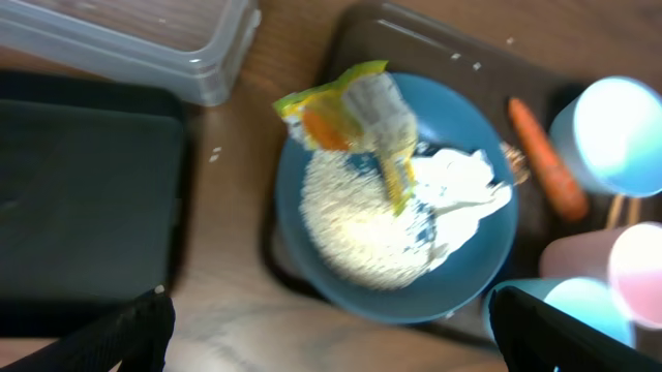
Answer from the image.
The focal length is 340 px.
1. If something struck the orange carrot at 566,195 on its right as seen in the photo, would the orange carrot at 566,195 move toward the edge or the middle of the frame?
the middle
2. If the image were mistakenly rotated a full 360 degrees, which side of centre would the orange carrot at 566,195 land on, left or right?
right
